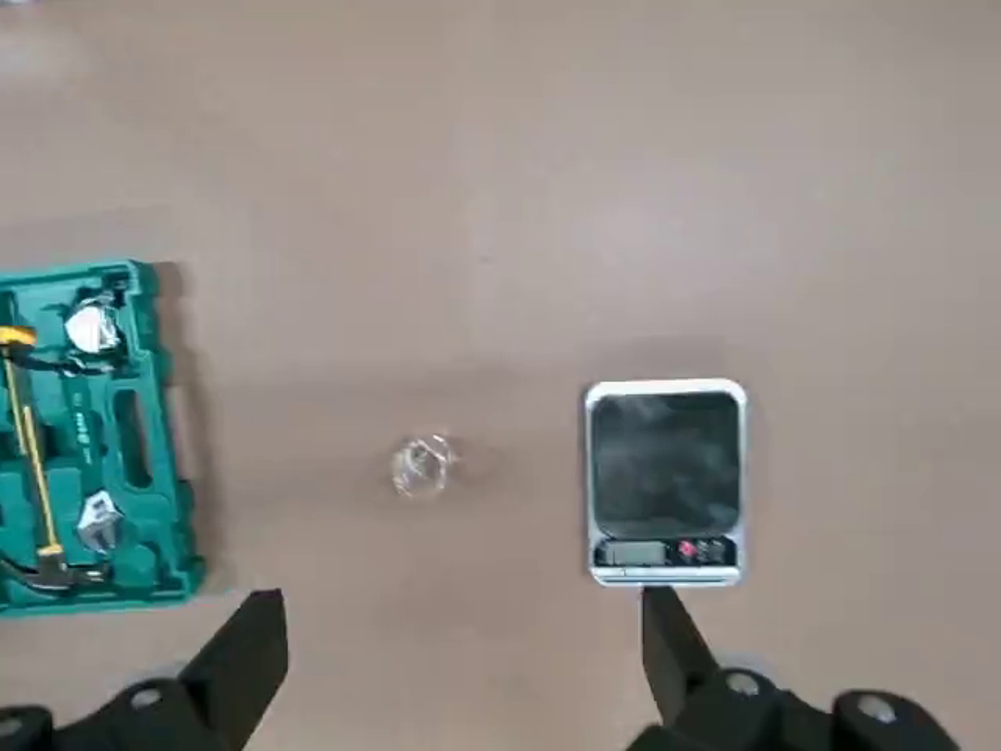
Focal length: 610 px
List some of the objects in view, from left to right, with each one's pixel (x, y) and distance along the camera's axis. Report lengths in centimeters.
- green plastic tool case: [111, 431]; 58.7 cm
- clear glass object: [423, 467]; 61.0 cm
- digital pocket scale: [665, 459]; 56.6 cm

